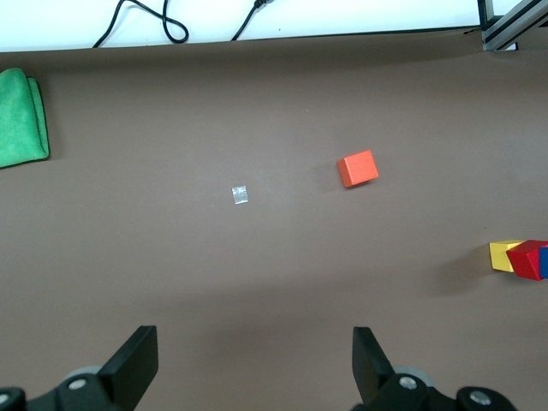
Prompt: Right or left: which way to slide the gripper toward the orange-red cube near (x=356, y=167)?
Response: right

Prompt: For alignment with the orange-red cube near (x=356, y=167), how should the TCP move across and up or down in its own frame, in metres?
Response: right by 0.145 metres, up by 0.098 metres

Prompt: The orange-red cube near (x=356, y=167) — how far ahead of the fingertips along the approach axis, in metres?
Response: 0.408 metres

